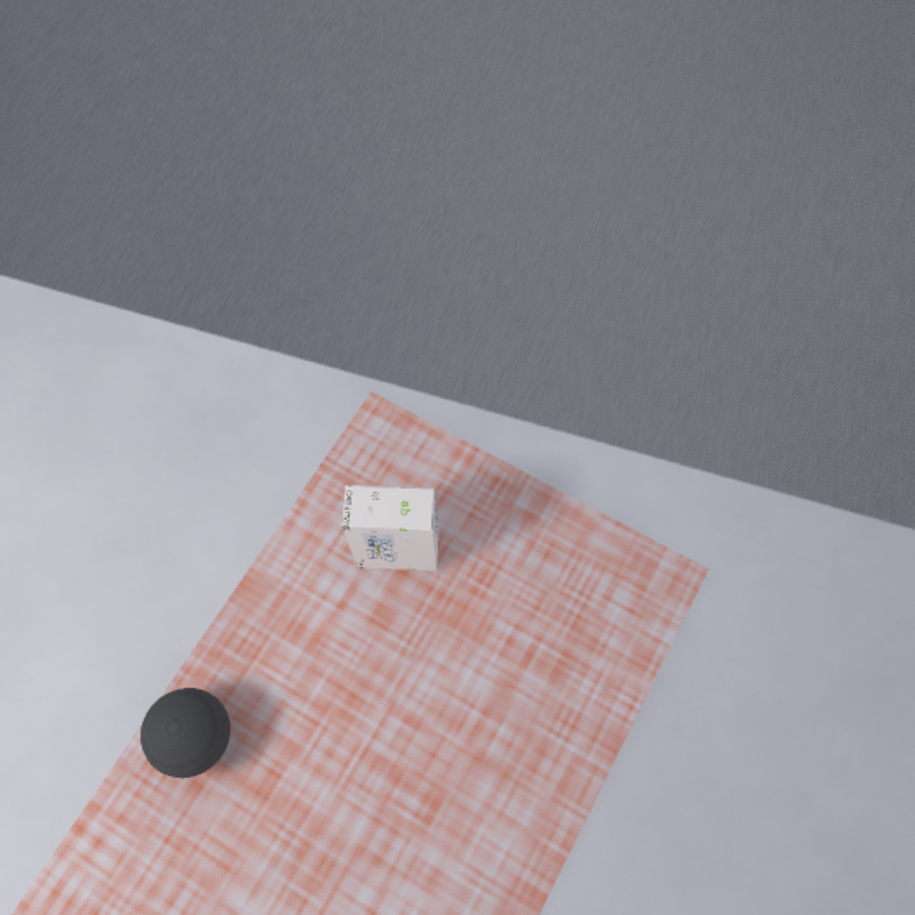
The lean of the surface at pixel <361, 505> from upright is 90 deg.
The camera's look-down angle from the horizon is 67 deg.
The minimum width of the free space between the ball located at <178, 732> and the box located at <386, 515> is 9.5 cm.
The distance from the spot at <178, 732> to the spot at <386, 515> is 13.6 cm.
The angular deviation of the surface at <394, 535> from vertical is 1 deg.
